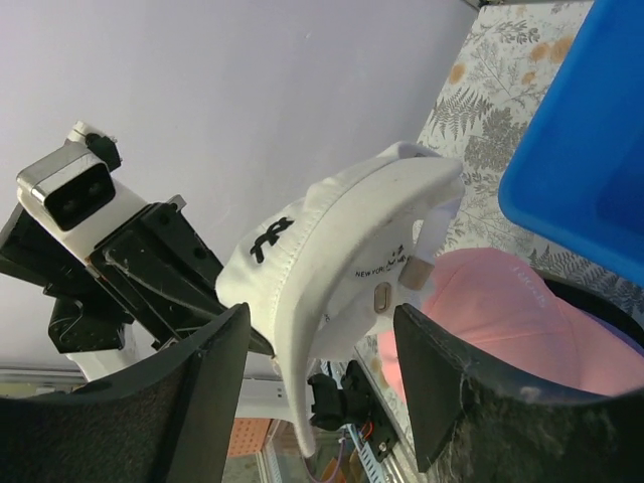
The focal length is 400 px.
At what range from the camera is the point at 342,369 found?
87.3cm

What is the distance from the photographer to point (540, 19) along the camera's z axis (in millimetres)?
599

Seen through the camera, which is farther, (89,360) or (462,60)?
(462,60)

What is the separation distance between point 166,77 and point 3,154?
0.30m

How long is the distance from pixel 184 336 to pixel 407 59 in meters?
0.71

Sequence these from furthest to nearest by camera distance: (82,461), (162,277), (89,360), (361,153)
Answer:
(361,153)
(89,360)
(162,277)
(82,461)

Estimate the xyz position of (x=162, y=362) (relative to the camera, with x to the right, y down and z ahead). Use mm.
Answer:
(-35, 25, 83)

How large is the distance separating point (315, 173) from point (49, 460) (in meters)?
0.82

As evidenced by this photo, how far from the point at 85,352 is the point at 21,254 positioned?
139mm

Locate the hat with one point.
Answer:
[333,231]

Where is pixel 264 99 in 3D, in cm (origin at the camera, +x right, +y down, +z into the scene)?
(-11.5, -27.4, 73.3)

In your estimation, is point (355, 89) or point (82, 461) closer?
point (82, 461)

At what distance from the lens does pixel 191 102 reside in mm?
698

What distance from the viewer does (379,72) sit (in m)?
0.77

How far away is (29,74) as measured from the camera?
610 mm

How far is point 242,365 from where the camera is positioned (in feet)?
0.34

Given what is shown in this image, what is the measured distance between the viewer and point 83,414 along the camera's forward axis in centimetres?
4.2

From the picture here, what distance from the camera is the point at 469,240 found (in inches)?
25.22
